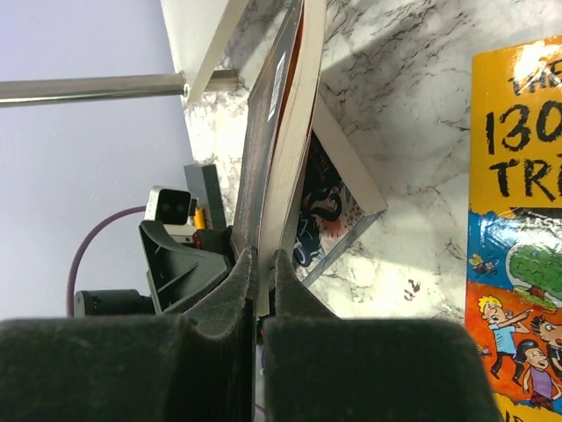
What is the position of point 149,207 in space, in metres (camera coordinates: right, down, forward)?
(-0.153, -0.006, 0.391)

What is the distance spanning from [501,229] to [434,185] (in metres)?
0.058

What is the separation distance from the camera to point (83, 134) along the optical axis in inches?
27.00

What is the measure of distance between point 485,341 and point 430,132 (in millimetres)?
184

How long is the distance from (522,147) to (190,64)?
33.2 centimetres

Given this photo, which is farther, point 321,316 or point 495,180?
point 495,180

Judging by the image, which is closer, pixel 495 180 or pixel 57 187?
pixel 495 180

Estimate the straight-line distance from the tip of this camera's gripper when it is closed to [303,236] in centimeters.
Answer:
16.3

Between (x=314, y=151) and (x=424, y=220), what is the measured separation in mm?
96

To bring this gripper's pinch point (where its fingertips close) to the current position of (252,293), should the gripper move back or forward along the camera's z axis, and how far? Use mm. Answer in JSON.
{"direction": "back", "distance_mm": 44}

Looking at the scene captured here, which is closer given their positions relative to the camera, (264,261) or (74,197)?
(264,261)

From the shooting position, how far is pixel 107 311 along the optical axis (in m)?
0.352

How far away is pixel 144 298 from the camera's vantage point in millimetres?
387

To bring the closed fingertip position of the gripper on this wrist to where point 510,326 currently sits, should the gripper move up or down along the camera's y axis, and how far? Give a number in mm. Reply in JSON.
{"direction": "down", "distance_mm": 32}

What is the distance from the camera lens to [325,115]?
0.272 m

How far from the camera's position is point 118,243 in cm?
72.3

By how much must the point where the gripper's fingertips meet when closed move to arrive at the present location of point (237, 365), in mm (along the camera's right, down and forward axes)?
(-5, 14, -72)

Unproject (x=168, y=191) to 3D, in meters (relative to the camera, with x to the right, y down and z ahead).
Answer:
(-0.130, -0.025, 0.387)

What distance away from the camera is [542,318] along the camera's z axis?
0.462ft

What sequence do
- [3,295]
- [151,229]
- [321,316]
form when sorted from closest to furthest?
[321,316] → [151,229] → [3,295]

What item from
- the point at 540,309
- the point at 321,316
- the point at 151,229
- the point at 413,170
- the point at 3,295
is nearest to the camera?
the point at 321,316

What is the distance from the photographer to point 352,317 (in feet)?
1.022

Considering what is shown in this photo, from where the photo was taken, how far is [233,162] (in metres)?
0.513

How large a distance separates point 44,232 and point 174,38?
1.620ft

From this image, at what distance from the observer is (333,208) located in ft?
0.850

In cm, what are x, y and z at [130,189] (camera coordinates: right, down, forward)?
(-32.6, -5.1, 72.8)

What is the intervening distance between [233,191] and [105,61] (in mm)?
424
